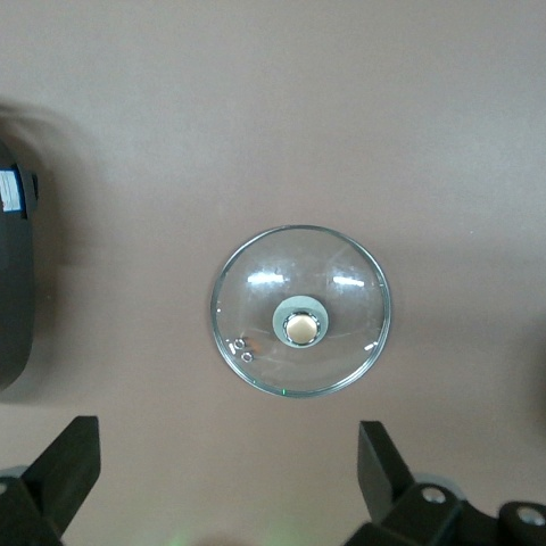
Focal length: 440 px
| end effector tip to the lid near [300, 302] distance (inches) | 16.0 |
